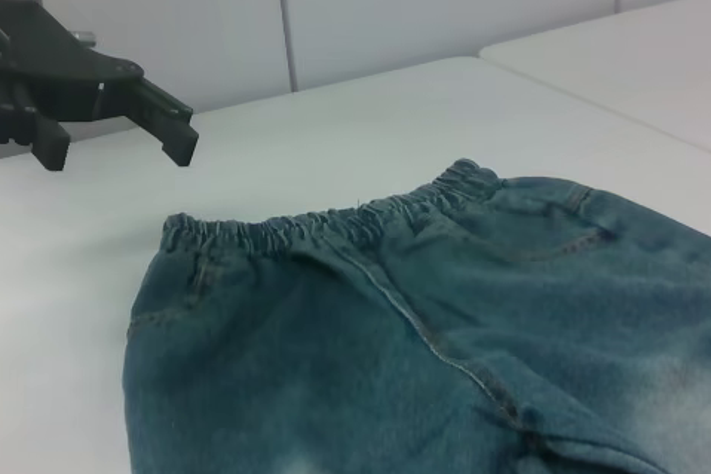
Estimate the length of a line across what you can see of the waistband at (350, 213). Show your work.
Physical size: about 24.0 cm
Edges: (164, 250), (500, 184)
Apparent size = sqrt((500 - 164)^2 + (250 - 184)^2) = 342 px
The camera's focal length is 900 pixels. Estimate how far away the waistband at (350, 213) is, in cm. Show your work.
Distance from the camera = focal length * physical size / apparent size = 900 * 24.0 / 342 = 63.2 cm
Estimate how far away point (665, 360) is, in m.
0.448
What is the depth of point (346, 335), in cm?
51.1
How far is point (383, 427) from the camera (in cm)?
43.2
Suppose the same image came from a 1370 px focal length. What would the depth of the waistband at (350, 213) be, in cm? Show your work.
Distance from the camera = focal length * physical size / apparent size = 1370 * 24.0 / 342 = 96.1 cm
